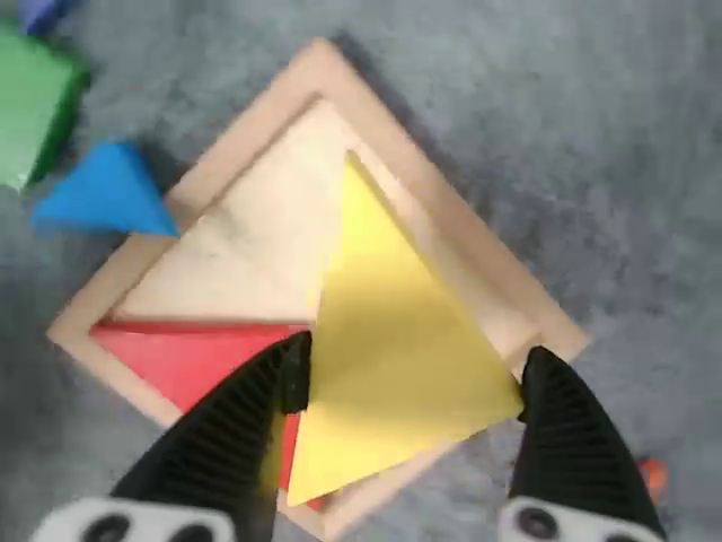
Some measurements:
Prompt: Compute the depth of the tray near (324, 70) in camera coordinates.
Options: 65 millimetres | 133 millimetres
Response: 133 millimetres

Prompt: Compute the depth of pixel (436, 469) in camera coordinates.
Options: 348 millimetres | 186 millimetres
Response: 186 millimetres

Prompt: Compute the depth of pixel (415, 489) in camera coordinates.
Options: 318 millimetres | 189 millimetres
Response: 189 millimetres

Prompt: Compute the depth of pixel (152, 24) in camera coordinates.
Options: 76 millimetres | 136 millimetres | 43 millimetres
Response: 136 millimetres

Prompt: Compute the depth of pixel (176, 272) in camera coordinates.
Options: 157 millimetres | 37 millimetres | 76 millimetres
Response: 157 millimetres

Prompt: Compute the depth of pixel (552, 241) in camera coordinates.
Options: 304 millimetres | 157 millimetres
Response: 157 millimetres

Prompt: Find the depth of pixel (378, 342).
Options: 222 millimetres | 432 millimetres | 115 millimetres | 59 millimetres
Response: 115 millimetres

